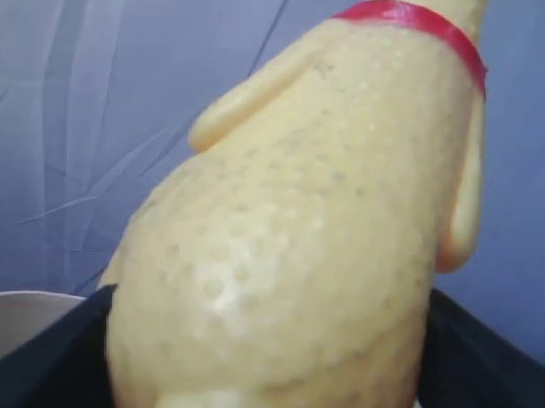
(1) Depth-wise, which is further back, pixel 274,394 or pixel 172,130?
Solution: That's pixel 172,130.
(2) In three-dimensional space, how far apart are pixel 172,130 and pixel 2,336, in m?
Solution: Best guess: 0.280 metres.
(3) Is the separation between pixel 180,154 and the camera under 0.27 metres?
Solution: no
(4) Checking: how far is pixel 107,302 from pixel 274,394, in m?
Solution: I'd say 0.045 metres.
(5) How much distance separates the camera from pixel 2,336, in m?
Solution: 0.263 metres.
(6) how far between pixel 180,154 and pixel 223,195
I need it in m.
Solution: It's about 0.439 metres.
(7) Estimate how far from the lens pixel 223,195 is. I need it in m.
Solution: Close to 0.089 metres.
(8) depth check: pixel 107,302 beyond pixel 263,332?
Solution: yes
